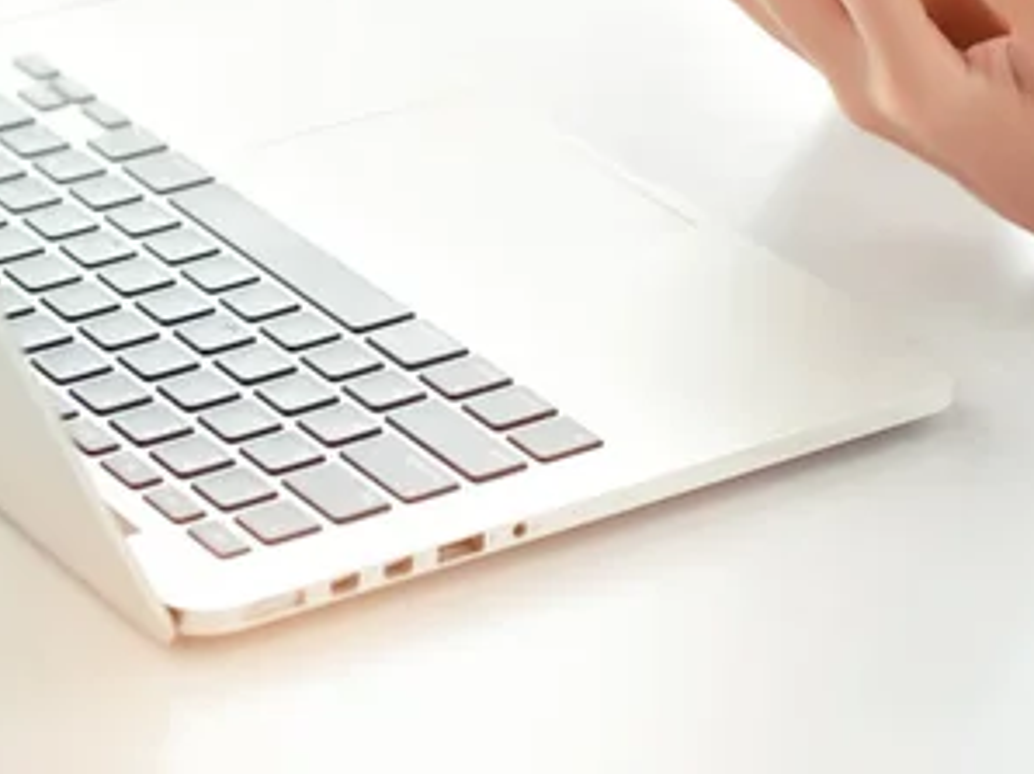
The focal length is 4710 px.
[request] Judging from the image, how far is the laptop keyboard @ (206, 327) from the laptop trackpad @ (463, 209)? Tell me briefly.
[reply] My estimate is 0.11 m.
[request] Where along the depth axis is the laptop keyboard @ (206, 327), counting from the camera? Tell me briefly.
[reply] I'd say 1.25 m.
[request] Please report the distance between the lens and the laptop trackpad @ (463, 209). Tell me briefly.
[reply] Depth: 1.33 m.
